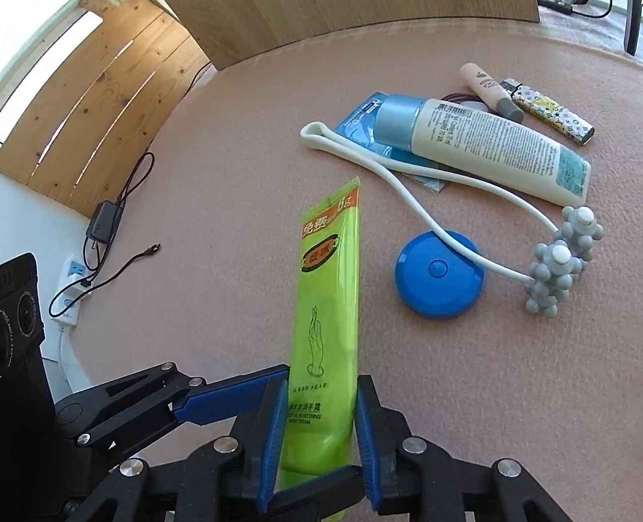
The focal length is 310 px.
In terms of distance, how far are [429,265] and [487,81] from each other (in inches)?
6.06

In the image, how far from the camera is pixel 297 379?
118 millimetres

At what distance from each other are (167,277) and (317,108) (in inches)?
9.08

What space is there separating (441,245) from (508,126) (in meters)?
0.089

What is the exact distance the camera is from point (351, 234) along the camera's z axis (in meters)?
0.134

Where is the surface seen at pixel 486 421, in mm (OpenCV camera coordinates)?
(83, 77, 126)

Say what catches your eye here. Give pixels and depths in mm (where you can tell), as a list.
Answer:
- patterned cylindrical lighter (557,112): 158 mm
- pink felt-covered table (521,410): 119 mm
- lime-green plastic hand-cream tube (325,338): 116 mm
- light-blue cap (400,121): 185 mm
- blue flat packet (368,119)
- beige slim tube (488,89): 181 mm

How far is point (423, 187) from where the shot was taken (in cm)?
19.8

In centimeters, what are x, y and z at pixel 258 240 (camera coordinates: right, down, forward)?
(-5.1, -1.7, 25.2)

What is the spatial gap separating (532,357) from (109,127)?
664 millimetres

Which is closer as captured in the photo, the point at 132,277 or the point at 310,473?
the point at 310,473

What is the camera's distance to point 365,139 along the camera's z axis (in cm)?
22.9

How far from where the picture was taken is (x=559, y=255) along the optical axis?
10.0 centimetres

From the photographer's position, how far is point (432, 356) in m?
0.154

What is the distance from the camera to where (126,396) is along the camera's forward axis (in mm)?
121

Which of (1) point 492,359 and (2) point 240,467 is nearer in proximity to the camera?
(2) point 240,467

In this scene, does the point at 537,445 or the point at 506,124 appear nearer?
the point at 537,445

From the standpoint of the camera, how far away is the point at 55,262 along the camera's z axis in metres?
0.407
